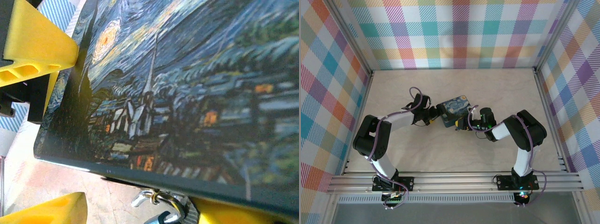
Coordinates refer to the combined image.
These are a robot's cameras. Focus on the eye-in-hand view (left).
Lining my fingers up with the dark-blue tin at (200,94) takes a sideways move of 1.4 cm right.
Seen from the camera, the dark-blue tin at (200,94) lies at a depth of 4.4 cm.
